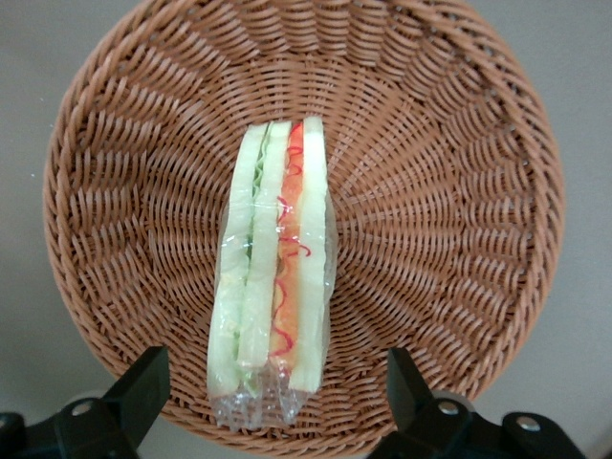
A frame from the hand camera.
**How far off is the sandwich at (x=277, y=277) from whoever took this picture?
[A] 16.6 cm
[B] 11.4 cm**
A

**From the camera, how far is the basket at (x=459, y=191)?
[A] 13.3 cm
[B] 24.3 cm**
B

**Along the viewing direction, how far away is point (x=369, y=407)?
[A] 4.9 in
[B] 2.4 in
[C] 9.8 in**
C

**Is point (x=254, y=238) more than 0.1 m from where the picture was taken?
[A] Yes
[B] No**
A

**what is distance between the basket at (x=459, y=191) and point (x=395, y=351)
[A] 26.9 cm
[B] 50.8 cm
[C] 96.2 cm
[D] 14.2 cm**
D

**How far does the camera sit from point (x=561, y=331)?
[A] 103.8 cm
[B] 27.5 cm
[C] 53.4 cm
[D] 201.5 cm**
B

